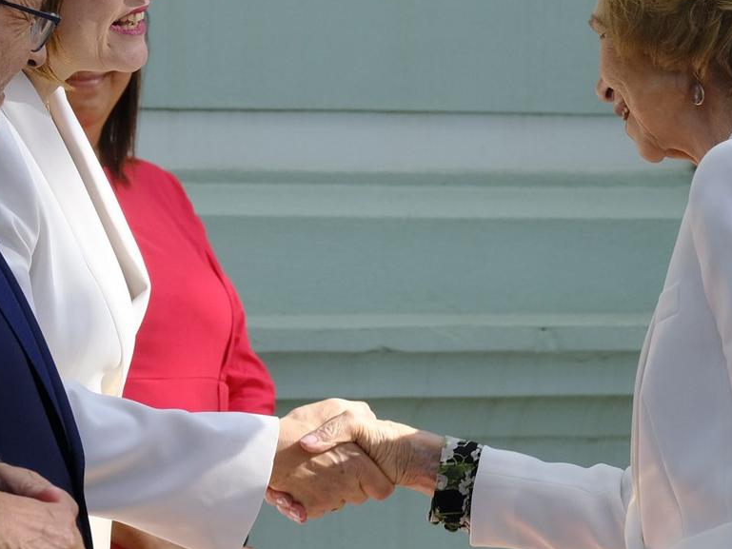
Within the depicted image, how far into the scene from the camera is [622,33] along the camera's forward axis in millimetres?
5254

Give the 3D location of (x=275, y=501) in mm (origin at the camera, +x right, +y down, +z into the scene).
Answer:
(-139, 351, 6487)

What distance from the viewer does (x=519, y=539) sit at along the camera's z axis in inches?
233

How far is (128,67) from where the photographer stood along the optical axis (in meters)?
5.99

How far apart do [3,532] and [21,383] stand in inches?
18.2

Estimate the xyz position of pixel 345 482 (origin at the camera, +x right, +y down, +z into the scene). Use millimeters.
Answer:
(-31, 312, 6309)

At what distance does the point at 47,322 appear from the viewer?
17.9ft

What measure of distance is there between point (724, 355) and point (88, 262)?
1.13 m

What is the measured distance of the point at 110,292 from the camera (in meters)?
5.63

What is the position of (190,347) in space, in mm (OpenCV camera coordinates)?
(-261, 109, 6276)

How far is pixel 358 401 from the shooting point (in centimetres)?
779

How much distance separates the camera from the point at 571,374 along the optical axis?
8720 mm

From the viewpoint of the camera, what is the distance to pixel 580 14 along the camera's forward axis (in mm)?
9254

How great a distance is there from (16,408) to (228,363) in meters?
1.91

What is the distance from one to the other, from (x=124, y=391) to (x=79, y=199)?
0.44 m

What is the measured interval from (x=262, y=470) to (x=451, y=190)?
323cm

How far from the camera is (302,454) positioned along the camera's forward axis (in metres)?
6.29
